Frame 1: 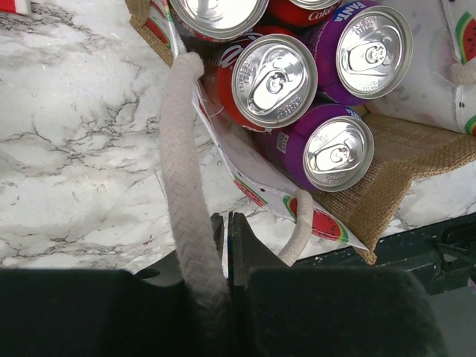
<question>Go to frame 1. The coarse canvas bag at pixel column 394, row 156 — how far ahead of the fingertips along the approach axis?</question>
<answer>64 mm.</answer>
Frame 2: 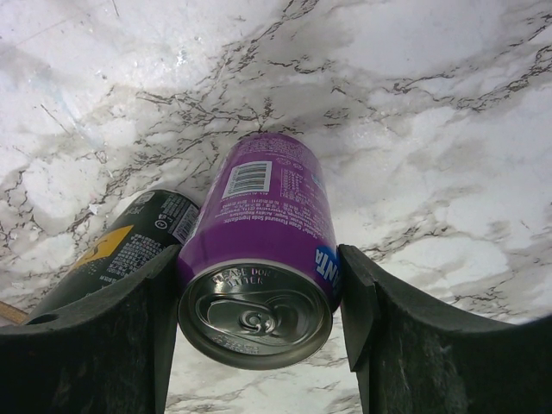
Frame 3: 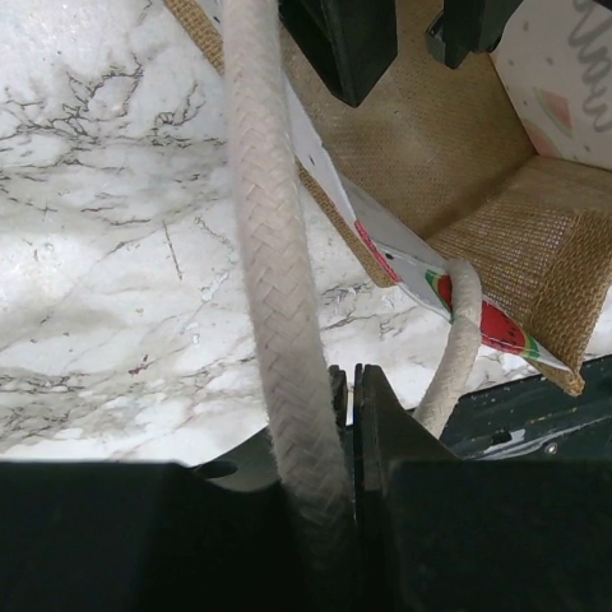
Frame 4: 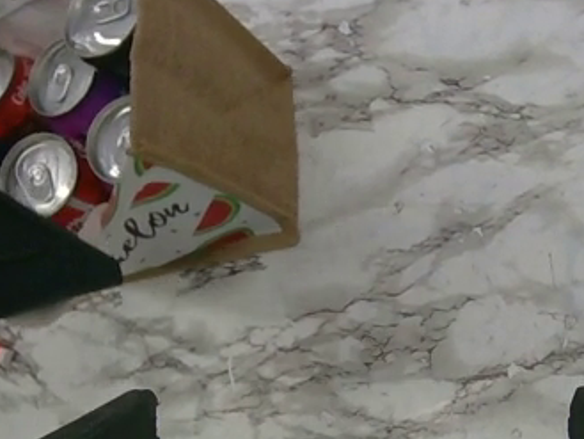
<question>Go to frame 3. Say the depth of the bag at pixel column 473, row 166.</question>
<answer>301 mm.</answer>
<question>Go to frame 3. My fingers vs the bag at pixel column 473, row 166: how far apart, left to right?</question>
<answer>Right by 68 mm.</answer>
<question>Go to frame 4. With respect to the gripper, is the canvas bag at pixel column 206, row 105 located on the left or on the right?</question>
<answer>Left.</answer>
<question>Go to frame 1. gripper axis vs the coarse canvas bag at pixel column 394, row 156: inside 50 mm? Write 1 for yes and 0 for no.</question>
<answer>0</answer>
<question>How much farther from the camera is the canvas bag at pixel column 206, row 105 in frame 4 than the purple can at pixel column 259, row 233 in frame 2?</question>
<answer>271 mm.</answer>
